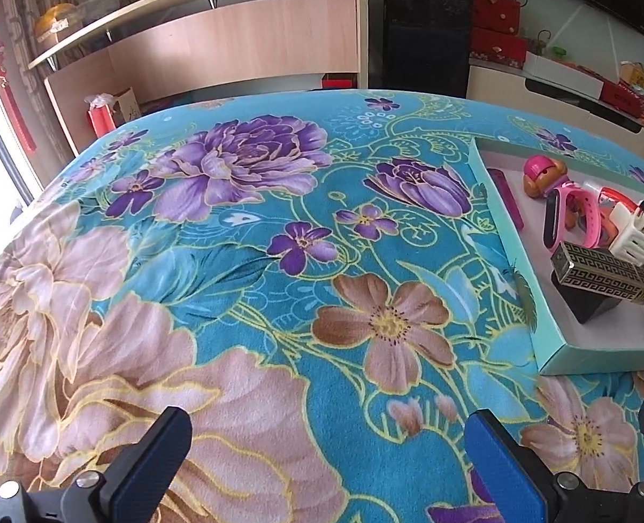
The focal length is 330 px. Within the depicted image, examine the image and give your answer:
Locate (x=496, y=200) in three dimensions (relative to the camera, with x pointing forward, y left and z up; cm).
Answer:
(21.5, -12.7, 4.9)

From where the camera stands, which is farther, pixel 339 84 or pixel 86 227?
pixel 339 84

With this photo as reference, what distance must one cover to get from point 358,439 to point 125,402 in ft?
0.414

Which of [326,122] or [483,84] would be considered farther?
[483,84]

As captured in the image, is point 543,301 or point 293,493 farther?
point 543,301

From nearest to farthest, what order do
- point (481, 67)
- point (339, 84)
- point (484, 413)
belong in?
point (484, 413)
point (481, 67)
point (339, 84)

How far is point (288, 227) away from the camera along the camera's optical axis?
0.231 metres

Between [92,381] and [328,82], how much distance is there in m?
1.511

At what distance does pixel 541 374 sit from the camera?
0.465 feet

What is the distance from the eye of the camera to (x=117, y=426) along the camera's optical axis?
13.5cm

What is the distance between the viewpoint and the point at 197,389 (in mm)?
150

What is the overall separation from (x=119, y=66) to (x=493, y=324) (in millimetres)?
1862

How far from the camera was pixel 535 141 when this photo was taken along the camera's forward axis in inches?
13.41

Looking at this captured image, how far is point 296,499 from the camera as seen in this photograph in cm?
11.1

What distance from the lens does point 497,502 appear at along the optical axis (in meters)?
0.066

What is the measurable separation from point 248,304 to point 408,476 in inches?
4.91

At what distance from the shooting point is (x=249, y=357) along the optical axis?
160 mm

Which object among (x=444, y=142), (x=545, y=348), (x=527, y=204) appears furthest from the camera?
(x=444, y=142)

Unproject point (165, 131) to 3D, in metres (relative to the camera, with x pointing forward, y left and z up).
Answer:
(0.406, 0.219, 0.192)

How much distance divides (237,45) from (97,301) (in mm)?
1453

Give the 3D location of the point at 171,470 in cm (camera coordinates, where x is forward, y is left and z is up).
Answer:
(7.8, 4.8, -6.2)

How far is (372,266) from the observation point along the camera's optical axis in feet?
0.662

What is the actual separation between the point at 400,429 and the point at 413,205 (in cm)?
17.3
